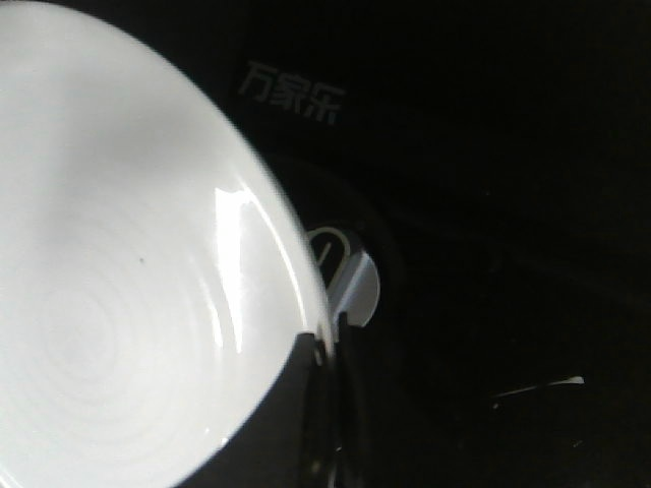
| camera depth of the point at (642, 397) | 17.0 cm. |
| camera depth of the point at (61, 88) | 13.0 cm. |
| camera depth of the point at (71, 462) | 15.0 cm. |
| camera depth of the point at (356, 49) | 19.9 cm. |
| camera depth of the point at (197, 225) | 12.7 cm. |
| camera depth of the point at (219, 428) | 13.5 cm. |
